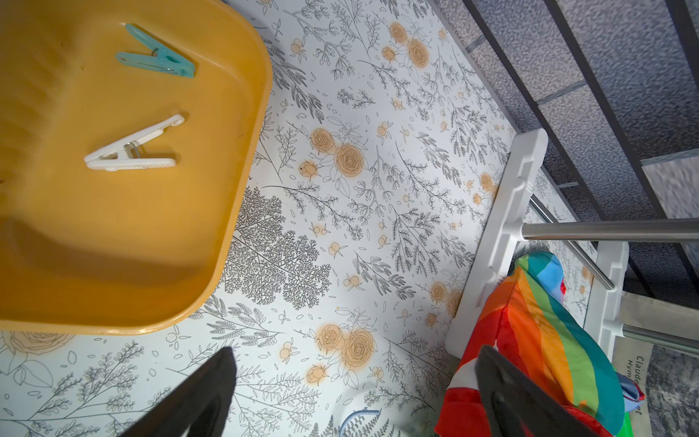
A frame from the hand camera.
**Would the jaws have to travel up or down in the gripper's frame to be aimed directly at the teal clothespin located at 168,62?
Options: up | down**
up

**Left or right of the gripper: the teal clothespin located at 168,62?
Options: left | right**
left

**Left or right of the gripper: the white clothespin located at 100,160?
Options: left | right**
left

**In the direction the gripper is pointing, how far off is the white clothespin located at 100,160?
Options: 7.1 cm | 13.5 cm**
13.5 cm

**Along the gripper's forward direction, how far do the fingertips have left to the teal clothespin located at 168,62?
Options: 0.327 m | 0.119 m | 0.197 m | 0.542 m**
0.197 m

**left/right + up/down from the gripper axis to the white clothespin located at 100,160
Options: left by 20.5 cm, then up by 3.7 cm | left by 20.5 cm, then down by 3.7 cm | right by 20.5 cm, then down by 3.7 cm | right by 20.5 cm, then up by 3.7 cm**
left by 20.5 cm, then up by 3.7 cm

